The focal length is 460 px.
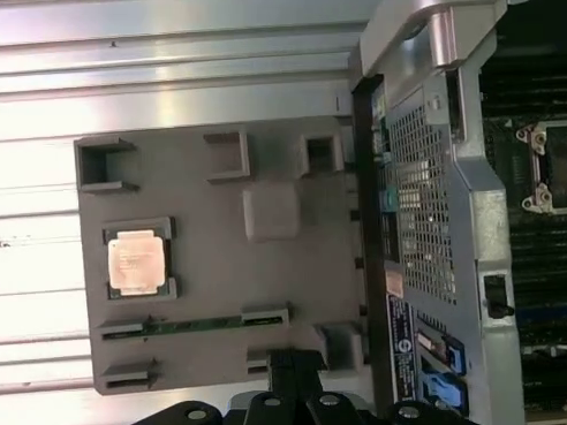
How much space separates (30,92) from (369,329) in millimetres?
337

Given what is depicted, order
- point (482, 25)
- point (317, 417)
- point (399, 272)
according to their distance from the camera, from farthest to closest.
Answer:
point (399, 272)
point (482, 25)
point (317, 417)

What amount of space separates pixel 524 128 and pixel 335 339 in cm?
22.7

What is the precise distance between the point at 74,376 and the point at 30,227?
0.125 meters

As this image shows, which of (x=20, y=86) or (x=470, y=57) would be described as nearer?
(x=470, y=57)

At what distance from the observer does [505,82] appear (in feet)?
1.216

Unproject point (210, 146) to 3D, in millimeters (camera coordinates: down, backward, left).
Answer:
(-53, -364, 59)

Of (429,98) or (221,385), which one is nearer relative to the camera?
(429,98)

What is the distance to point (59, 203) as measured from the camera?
363 mm

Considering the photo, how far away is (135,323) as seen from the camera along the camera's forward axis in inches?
13.45

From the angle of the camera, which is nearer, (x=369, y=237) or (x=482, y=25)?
(x=482, y=25)

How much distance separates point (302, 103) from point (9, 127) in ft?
0.791

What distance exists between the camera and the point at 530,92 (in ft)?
1.222

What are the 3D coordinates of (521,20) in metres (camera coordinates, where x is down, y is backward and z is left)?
(-0.129, -0.304, -0.159)

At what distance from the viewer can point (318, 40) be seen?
37.7 centimetres

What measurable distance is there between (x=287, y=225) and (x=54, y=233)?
18.9 centimetres

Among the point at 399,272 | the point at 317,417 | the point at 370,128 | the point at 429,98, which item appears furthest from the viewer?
the point at 370,128

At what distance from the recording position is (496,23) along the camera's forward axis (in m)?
0.218

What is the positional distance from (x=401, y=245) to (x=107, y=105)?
255 mm

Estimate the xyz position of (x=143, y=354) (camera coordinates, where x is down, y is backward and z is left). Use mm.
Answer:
(112, -359, 111)

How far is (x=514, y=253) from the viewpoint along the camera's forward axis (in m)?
0.371

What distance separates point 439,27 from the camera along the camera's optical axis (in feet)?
0.726

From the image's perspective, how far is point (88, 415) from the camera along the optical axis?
364mm
